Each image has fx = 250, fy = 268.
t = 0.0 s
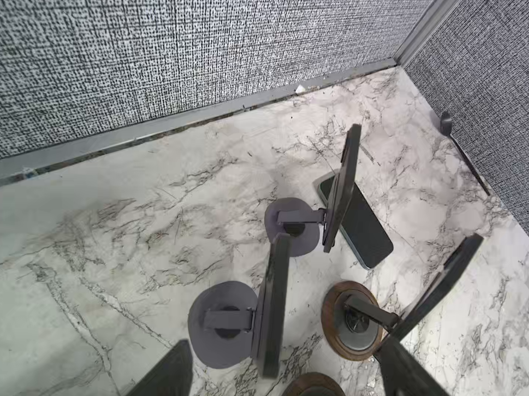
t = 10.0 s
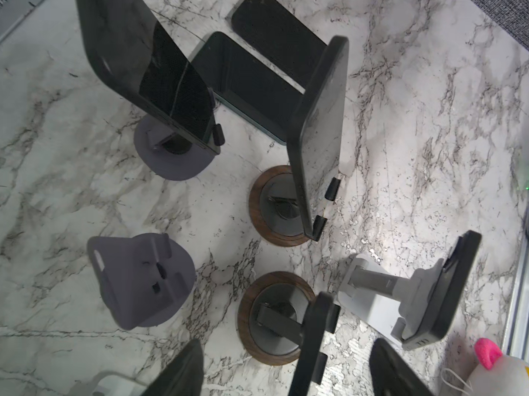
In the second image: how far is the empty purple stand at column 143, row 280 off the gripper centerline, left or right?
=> 10.5 centimeters left
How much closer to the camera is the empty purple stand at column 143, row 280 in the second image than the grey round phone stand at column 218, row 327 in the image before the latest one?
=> 6.5 centimeters
